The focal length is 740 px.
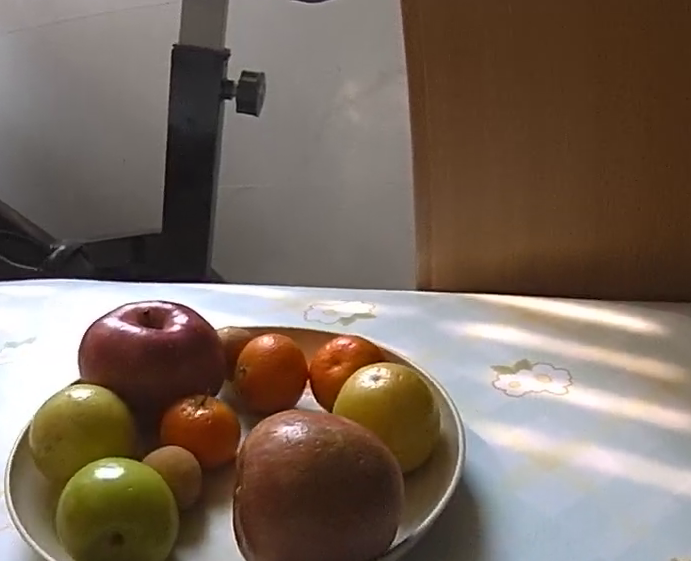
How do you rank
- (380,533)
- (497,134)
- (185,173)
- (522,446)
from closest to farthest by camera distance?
1. (380,533)
2. (522,446)
3. (497,134)
4. (185,173)

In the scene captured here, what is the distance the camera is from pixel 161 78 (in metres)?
1.124

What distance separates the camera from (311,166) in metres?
1.156

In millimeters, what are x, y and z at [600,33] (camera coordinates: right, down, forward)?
(176, -167, 461)

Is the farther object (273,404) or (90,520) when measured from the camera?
(273,404)

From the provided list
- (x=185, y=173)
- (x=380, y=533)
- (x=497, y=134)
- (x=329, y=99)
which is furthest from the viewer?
(x=329, y=99)

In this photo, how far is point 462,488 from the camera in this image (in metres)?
0.317

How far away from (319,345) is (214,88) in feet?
1.709

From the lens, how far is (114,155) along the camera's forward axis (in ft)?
3.859

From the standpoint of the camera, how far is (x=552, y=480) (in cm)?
32.0

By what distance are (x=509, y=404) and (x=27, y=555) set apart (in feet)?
0.804

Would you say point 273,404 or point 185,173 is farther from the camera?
point 185,173

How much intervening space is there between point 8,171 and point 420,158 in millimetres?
929

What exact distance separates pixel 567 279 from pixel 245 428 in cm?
28.8

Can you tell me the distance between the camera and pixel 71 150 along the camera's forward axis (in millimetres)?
1178

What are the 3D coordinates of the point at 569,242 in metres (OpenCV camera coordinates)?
(0.162, -0.032, 0.524)

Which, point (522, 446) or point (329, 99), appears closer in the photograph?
point (522, 446)

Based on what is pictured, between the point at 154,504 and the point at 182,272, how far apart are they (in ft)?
2.267

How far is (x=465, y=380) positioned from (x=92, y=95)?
0.941 metres

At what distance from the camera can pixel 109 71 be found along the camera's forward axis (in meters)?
1.125

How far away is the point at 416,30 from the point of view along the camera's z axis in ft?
1.581

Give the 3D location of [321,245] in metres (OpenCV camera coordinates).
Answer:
(-0.037, -0.056, 1.200)

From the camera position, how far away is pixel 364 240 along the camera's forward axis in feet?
3.912
